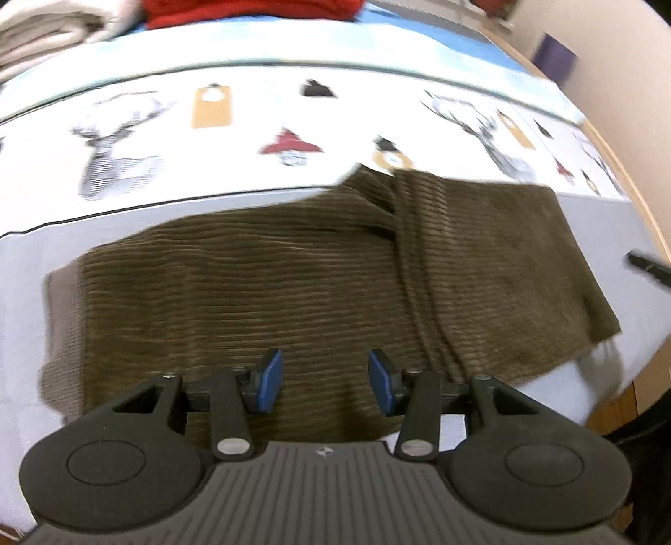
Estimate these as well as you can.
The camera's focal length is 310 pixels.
- What's the range from the camera to the point at 497,178?
- 42.8 cm
- How far is the point at 177,83 away from the point at 537,62?
- 155.7 cm
- Between the point at 537,62 and the point at 578,258, which is at greater depth?
- the point at 537,62
- What's the difference between how far the point at 408,266 is and how far the point at 248,287 is from the camera?
- 4.0 cm
- Please report the distance between the lens and the point at 194,127.
- 34.4 cm
- From where this photo was taken, how far away is the point at 177,83?
- 38.6 cm
